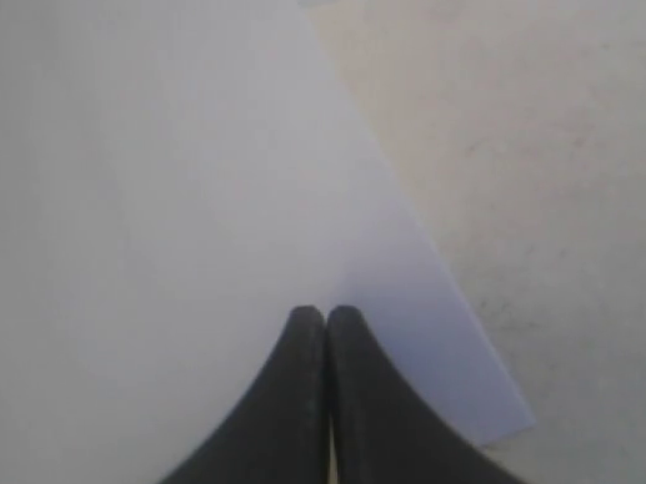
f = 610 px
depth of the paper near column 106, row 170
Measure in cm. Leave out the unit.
15.6

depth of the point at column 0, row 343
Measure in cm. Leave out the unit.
18.8

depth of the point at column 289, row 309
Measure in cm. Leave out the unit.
13.2

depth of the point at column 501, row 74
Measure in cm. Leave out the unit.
10.3

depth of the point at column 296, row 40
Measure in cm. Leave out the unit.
12.4

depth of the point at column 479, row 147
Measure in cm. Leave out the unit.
10.6

